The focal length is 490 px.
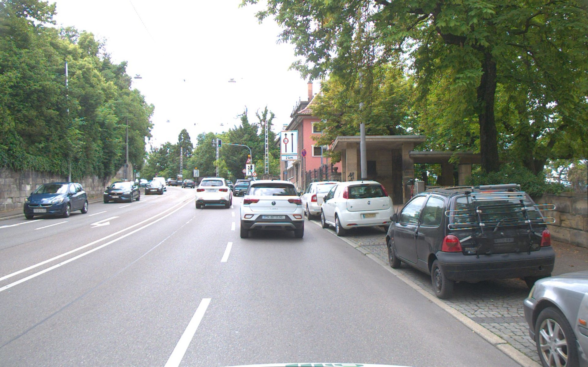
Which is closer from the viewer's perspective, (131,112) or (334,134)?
(334,134)

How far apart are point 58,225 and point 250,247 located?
9740mm

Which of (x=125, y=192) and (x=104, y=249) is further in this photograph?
(x=125, y=192)

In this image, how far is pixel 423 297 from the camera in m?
6.81

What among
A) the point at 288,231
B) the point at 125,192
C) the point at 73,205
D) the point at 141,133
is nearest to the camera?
the point at 288,231

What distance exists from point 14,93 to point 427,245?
2379cm

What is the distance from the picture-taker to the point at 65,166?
31.9 meters

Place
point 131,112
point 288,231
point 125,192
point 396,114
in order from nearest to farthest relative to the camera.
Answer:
point 288,231 → point 396,114 → point 125,192 → point 131,112

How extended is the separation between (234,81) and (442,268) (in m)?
30.3

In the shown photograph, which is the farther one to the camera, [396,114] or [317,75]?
[396,114]

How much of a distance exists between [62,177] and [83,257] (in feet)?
80.6

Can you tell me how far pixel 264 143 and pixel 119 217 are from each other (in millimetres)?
55499

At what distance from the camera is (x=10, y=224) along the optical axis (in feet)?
61.7

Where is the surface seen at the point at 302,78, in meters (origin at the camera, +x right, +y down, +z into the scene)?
(0.10, -2.55, 12.95)

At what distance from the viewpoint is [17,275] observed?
8.31 metres

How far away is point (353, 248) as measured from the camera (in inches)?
460

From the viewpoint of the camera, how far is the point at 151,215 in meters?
22.4

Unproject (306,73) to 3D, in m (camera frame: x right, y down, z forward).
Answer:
(0.19, -2.68, 12.95)

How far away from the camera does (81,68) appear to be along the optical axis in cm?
4681

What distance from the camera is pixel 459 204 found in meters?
6.77

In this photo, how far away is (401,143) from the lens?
2558cm

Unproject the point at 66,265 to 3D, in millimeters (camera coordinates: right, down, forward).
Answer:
(-4337, 1506, 9221)

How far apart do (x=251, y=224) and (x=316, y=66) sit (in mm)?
4297
